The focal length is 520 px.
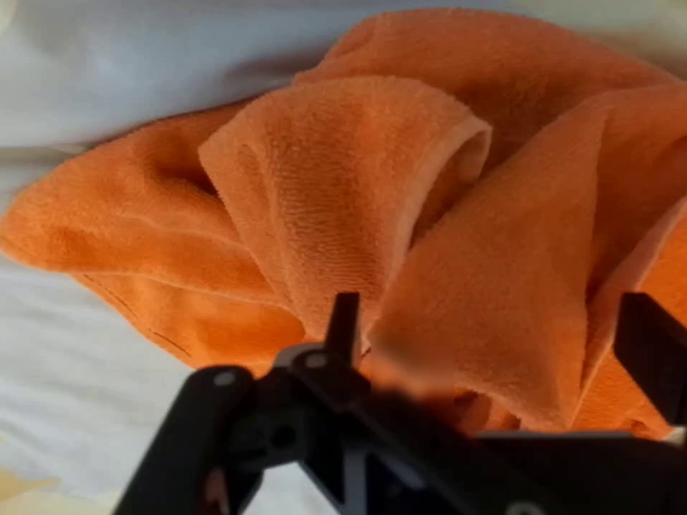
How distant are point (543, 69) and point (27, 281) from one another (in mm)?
271

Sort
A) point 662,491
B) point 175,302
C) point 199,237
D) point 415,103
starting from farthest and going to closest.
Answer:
point 175,302, point 199,237, point 415,103, point 662,491

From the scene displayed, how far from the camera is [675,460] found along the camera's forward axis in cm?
8.3

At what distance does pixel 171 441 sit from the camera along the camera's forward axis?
9.4 cm

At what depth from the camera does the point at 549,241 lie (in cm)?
17.9

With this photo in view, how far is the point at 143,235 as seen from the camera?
259 millimetres

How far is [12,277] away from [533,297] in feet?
0.84

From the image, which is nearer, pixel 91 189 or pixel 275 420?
pixel 275 420

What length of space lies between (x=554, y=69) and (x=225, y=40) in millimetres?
132

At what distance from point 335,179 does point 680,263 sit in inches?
6.31

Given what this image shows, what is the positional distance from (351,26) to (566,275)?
0.443ft

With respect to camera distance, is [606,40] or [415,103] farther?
[606,40]

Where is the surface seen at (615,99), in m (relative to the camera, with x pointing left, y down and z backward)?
(-0.100, -0.059, -0.187)

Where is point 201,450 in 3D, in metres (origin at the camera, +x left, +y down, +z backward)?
(0.024, 0.033, -0.092)

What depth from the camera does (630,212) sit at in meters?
0.20

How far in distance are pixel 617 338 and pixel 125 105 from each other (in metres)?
0.21

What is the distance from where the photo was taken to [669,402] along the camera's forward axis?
0.413 ft

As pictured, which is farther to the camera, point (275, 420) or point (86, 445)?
point (86, 445)

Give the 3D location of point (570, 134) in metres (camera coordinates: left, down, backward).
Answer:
(-0.081, -0.044, -0.181)

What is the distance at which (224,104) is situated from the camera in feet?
0.77

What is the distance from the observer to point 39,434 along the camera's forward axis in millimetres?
378

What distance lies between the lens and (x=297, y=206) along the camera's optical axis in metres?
0.18

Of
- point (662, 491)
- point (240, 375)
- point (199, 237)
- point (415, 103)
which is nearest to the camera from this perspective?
point (662, 491)
